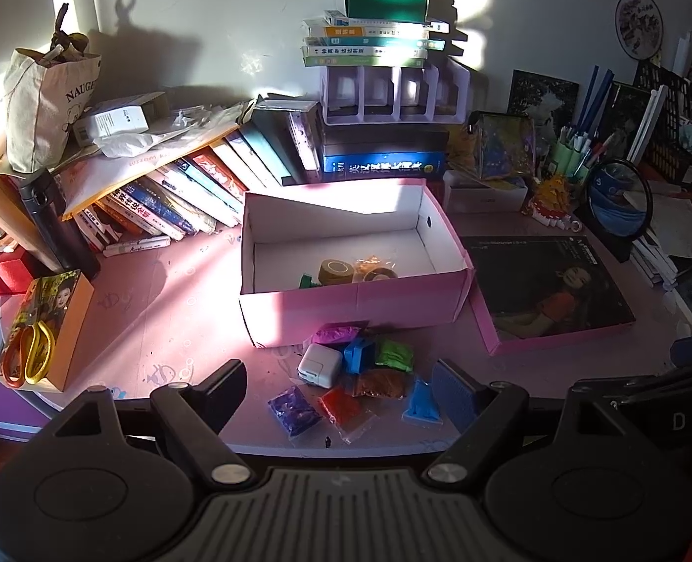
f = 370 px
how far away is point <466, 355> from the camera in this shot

47.5 cm

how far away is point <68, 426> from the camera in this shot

6.7 cm

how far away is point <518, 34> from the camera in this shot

57.4 cm

